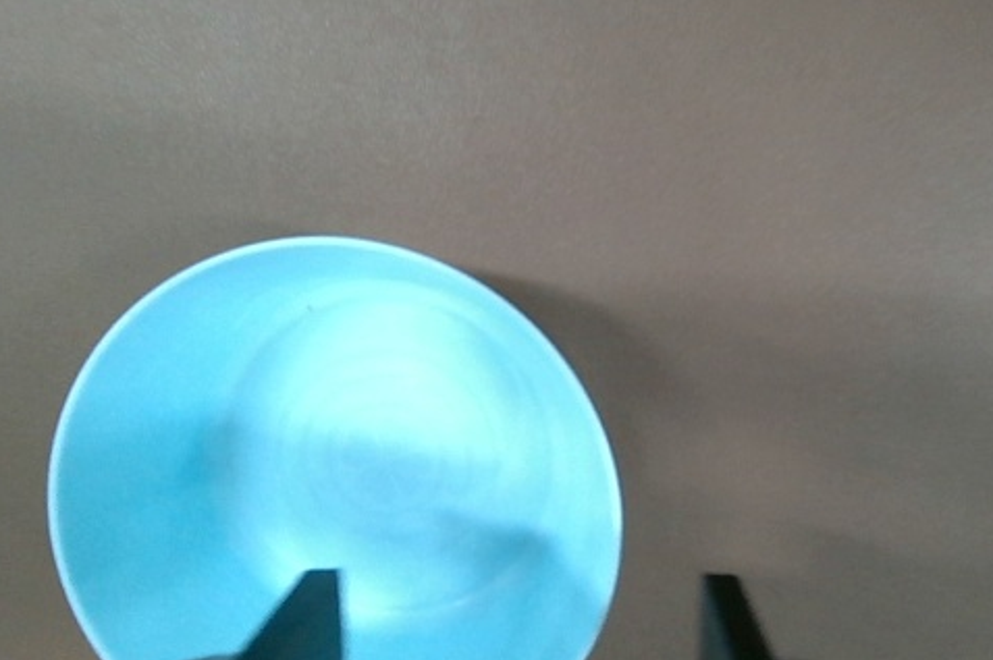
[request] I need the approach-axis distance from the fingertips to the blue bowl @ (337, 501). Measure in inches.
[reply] 1.8 inches
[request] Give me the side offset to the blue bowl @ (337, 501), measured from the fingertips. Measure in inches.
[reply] left 2.0 inches
